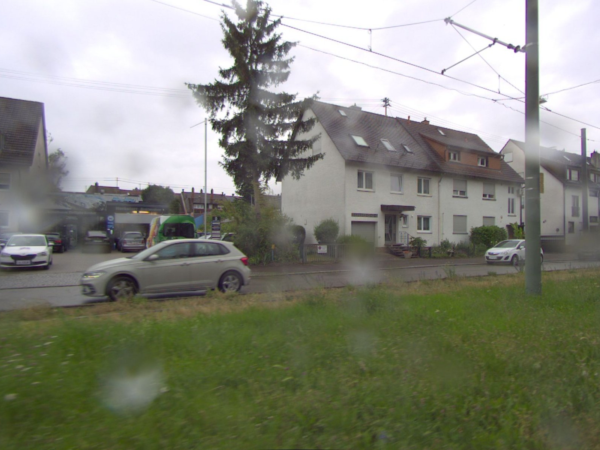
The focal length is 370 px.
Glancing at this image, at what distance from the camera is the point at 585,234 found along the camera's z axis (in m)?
38.7

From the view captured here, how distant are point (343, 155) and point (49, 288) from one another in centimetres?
1852

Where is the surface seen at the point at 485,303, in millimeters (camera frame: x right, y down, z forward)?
(3376, 1368, 6671)

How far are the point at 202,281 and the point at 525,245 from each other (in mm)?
7360

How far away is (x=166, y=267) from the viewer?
8885 mm

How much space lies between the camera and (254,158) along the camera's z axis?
19255 millimetres

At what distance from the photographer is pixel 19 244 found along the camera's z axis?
51.0 ft

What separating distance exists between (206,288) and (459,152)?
95.6 ft

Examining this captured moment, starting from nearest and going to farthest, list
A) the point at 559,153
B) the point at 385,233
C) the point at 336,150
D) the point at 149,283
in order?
the point at 149,283
the point at 336,150
the point at 385,233
the point at 559,153

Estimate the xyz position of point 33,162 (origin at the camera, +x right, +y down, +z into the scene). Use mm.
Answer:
(-24036, -5354, 33520)

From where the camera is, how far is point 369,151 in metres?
26.5

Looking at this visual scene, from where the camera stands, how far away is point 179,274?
29.4 ft

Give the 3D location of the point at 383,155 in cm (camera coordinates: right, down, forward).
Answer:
(605, -482, 2677)

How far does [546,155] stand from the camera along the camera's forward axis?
41263mm

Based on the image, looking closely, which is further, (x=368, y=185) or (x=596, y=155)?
(x=596, y=155)

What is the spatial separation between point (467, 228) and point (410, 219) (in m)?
6.53

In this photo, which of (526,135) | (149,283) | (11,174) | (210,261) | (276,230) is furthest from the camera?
(11,174)

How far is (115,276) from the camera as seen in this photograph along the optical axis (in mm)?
8398

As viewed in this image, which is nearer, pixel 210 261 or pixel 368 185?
pixel 210 261

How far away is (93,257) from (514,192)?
3504 cm

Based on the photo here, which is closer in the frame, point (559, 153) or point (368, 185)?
point (368, 185)

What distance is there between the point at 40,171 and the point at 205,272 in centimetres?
3815

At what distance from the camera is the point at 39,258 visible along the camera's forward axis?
51.2 feet
